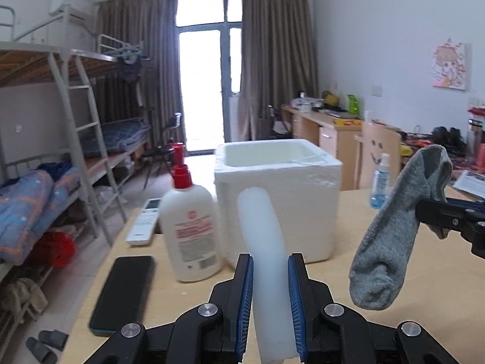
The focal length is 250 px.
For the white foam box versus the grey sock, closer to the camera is the grey sock.
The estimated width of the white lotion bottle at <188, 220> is 7.6 cm.
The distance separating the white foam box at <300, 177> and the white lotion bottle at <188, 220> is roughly 15.5 cm.
